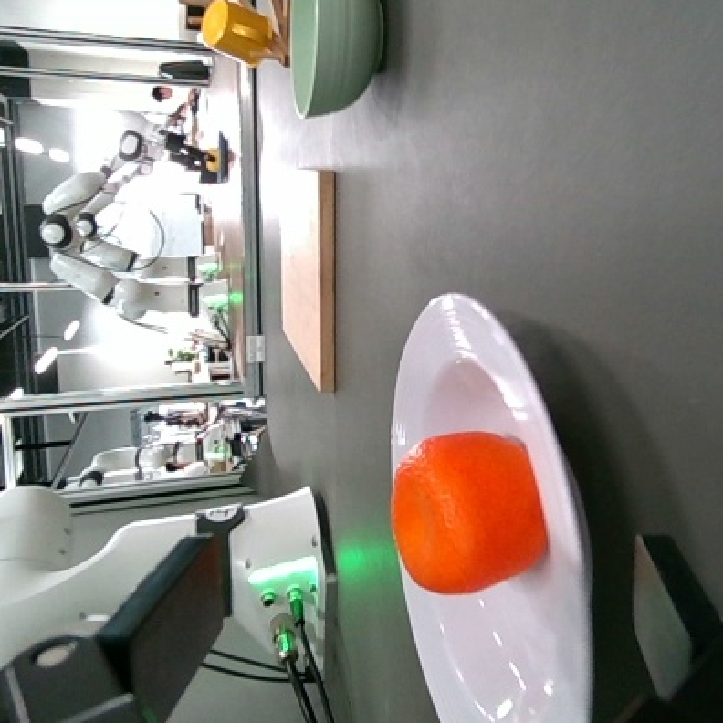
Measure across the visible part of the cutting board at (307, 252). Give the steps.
Physical size ≈ 23.6 cm
Endpoints: (307, 170), (307, 371)
Size in pixels = 371 − 170 = 201 px
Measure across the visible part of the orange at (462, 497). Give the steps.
Physical size ≈ 6.3 cm
Endpoints: (450, 435), (481, 589)
Size in pixels = √((481 − 450)² + (589 − 435)²) = 157 px
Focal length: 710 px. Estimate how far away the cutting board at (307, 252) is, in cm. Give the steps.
Depth = focal length × physical size / size in pixels = 710 × 23.6 / 201 = 83.4 cm
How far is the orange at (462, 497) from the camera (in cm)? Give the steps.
Depth = focal length × physical size / size in pixels = 710 × 6.3 / 157 = 28.5 cm
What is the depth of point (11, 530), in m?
0.785
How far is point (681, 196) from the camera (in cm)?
22.2
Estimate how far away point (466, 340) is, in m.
0.317
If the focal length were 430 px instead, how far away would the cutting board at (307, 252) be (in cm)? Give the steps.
Depth = focal length × physical size / size in pixels = 430 × 23.6 / 201 = 50.5 cm
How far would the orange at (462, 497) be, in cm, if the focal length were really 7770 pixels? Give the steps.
Depth = focal length × physical size / size in pixels = 7770 × 6.3 / 157 = 311.8 cm
